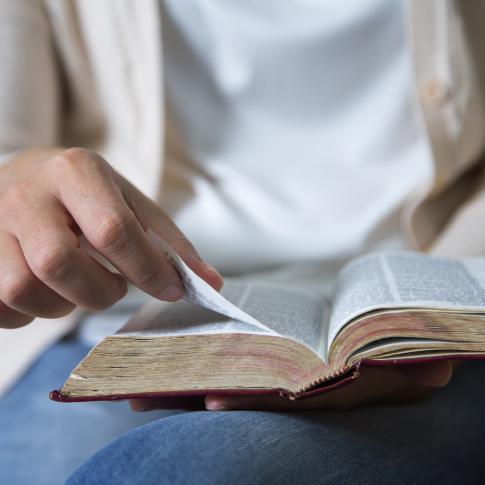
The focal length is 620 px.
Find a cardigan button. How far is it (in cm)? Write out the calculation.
Location: (434, 93)
Opposite edges: (419, 91), (449, 95)
Size in the image = sqrt((449 - 419)^2 + (95 - 91)^2) = 30 px
True size: about 2.0 cm
Distance = focal length * true size / size in the image = 620 * 2.0 / 30 = 41.3 cm
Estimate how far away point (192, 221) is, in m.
0.426
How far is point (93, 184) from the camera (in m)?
0.274
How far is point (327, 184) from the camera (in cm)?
44.1
